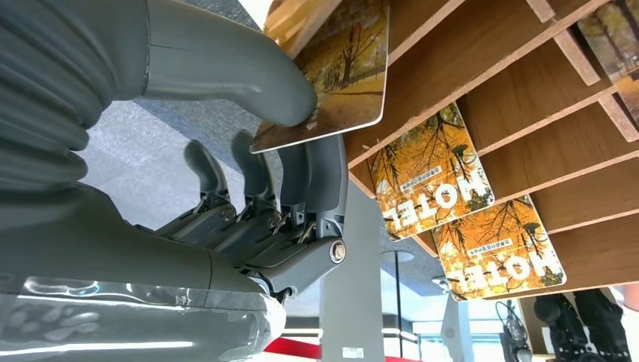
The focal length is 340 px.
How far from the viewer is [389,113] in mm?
151

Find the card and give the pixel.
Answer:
[342,76]

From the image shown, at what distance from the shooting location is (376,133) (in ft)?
0.51
